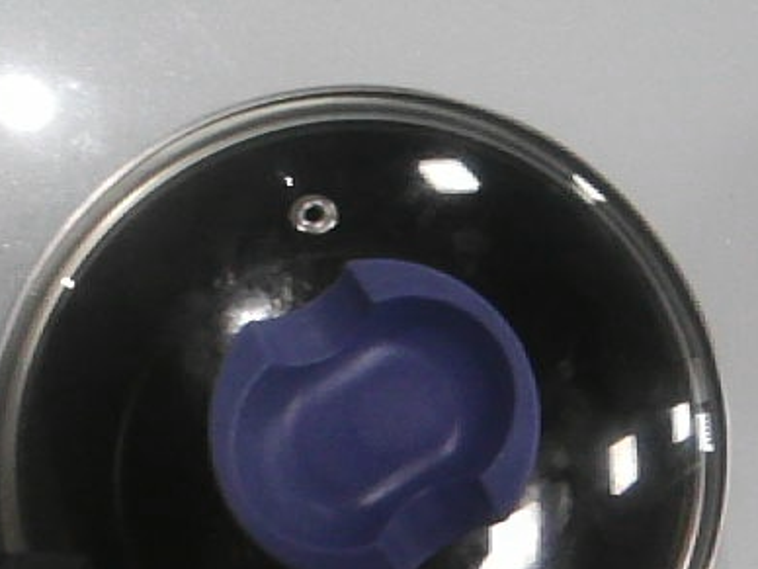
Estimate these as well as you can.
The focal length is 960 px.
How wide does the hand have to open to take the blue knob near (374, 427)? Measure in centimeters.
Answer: 6.2cm
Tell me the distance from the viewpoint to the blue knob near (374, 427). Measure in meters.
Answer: 0.181m
